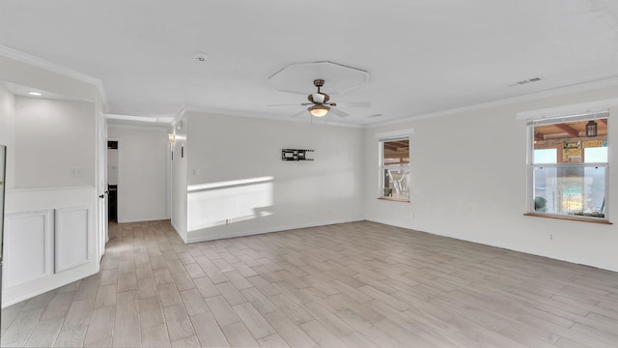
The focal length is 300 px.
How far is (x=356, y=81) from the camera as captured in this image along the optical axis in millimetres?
3814

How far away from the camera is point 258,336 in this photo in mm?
2381

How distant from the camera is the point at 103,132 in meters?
5.02

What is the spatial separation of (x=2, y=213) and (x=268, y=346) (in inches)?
89.7

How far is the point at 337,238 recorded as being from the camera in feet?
18.9

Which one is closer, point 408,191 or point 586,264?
point 586,264

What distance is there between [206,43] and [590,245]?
5395mm

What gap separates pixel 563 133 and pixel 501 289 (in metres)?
2.69

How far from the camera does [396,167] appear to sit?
7078 mm

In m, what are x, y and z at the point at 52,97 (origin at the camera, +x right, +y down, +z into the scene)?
(-2.94, -0.88, 3.46)

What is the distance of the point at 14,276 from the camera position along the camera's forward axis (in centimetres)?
303

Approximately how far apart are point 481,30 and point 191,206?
493 centimetres

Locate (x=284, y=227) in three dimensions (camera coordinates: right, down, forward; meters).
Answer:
(-0.53, 1.15, 6.50)

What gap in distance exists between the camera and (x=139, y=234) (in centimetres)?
607

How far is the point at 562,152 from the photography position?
443 cm

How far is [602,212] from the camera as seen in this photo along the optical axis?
411 centimetres

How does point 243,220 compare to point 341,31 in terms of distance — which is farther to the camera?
point 243,220

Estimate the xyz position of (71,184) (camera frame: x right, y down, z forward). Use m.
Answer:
(-2.92, 0.12, 3.72)

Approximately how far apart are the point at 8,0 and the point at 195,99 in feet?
9.11

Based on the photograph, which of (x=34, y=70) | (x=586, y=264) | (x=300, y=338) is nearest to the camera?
(x=300, y=338)

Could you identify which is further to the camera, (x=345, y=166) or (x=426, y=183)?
(x=345, y=166)

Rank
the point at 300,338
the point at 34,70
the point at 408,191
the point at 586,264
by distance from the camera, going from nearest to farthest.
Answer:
the point at 300,338, the point at 34,70, the point at 586,264, the point at 408,191

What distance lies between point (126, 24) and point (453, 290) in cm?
398
